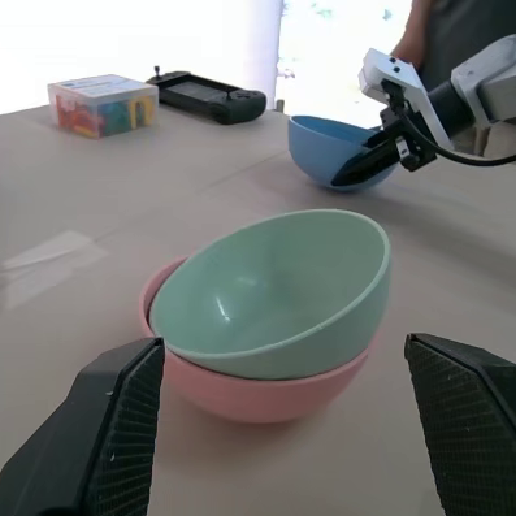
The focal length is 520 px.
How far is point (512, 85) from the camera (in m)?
0.413
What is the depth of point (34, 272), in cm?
40.2
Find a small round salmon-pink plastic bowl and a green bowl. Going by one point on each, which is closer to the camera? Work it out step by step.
Small round salmon-pink plastic bowl: at (247, 400), depth ~ 23.2 cm
Green bowl: at (282, 300), depth ~ 31.9 cm
Depths: 23.2 < 31.9
Answer: small round salmon-pink plastic bowl
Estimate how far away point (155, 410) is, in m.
0.092
